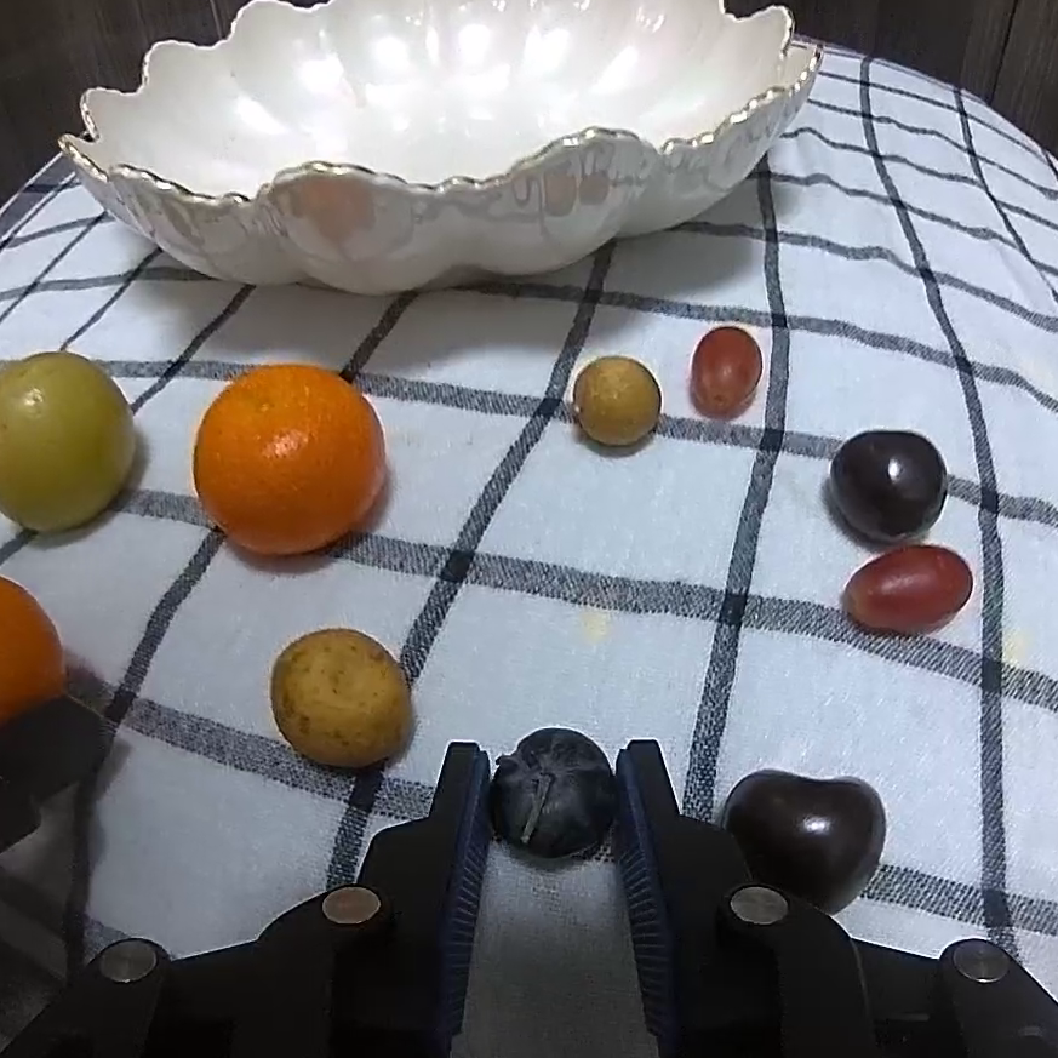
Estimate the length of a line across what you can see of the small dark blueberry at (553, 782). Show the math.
Real size ≈ 2.2 cm
Opposite edges: (553, 727), (553, 862)
Size in pixels = 862 - 727 = 135 px
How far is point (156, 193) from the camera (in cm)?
15.8
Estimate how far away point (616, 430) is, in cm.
17.8
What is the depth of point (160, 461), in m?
0.19
